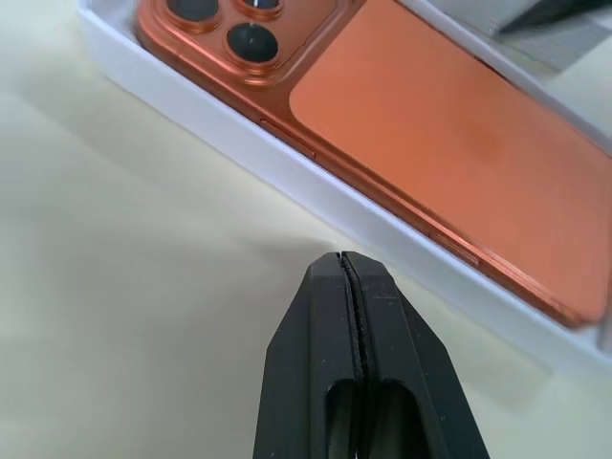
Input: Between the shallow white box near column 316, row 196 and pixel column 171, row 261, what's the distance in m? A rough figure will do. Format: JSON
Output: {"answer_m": 0.04}
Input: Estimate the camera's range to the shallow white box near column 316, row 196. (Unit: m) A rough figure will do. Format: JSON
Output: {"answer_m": 0.11}
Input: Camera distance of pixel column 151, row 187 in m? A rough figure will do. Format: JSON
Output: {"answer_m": 0.11}
